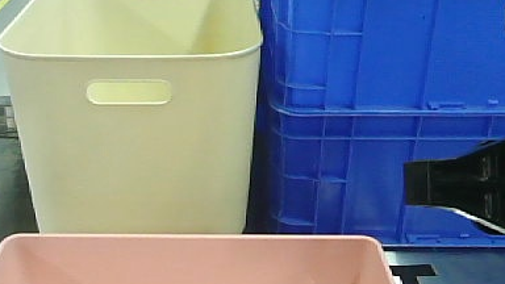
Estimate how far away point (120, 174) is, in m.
0.635
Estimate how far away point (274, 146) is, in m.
0.686
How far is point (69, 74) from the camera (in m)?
0.582
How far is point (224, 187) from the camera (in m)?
0.650
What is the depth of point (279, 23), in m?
0.627
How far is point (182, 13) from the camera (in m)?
0.925
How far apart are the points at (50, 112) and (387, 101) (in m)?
0.321
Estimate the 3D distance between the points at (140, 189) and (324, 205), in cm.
19.4
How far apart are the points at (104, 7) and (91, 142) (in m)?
0.354
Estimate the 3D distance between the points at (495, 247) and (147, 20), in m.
0.540
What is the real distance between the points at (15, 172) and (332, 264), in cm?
46.3
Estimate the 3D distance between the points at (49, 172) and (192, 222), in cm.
15.3
